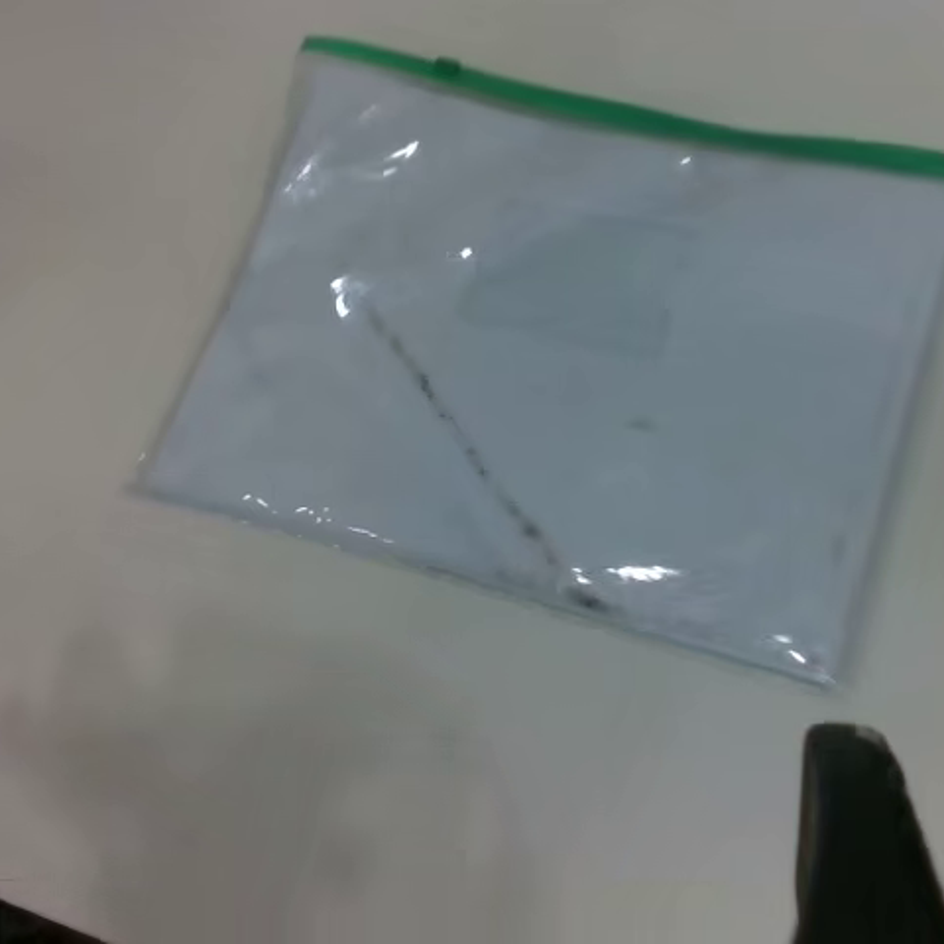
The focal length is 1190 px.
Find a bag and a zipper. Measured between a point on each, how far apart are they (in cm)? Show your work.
Bag: at (583, 354), depth ≈ 49.7 cm
Zipper: at (644, 122), depth ≈ 53.4 cm
Gap across the image ≈ 11.0 cm
Depth gap = 53.4 − 49.7 = 3.7 cm
Total distance = √(gap across the image² + depth gap²) = √(11.0² + 3.7²) = 11.6 cm
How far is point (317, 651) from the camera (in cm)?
47.4
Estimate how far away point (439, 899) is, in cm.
43.3
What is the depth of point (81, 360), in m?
0.550
